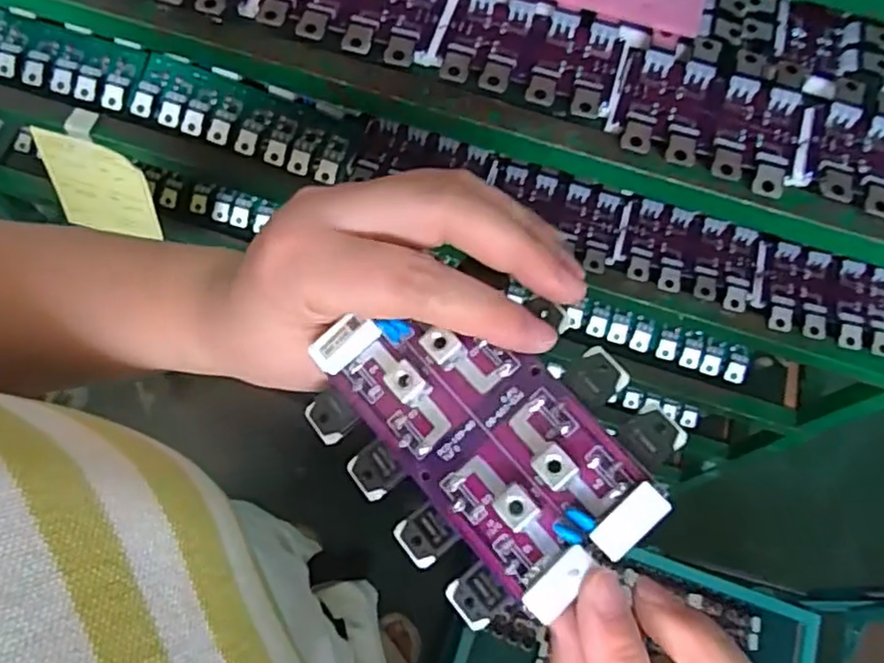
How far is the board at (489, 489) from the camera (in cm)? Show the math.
Edges: (333, 324), (579, 591)
Physical size ≈ 11.3 cm
Size in the image = √((579 - 333)² + (591 - 324)²) = 363 px
Focal length ≈ 670 px
Depth = focal length · physical size / size in the image = 670 · 11.3 / 363 = 20.9 cm
